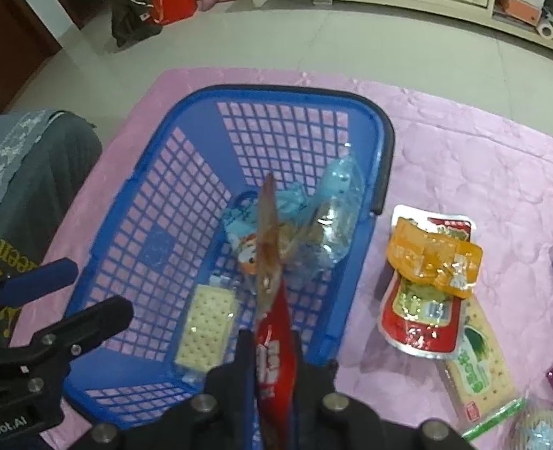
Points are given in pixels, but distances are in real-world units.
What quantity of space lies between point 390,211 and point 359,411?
24.2 centimetres

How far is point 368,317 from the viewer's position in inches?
9.83

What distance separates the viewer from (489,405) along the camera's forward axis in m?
0.18

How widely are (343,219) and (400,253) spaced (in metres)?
0.08

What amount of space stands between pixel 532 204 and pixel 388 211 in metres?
0.16

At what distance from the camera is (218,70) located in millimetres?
439

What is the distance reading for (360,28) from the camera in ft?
3.57

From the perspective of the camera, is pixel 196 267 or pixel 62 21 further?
pixel 62 21

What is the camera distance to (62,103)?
1.43 metres

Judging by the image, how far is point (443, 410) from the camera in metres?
0.20

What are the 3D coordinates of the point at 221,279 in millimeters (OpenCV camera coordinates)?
(-49, 49, 288)

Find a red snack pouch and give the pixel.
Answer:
[274,319]

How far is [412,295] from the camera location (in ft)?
0.76

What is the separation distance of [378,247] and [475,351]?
0.398 feet

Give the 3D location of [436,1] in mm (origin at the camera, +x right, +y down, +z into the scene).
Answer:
(642, -912, 977)

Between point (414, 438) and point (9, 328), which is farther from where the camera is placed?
point (9, 328)

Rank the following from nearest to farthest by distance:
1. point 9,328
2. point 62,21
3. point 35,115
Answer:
point 9,328, point 35,115, point 62,21

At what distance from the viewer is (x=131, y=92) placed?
48.70 inches
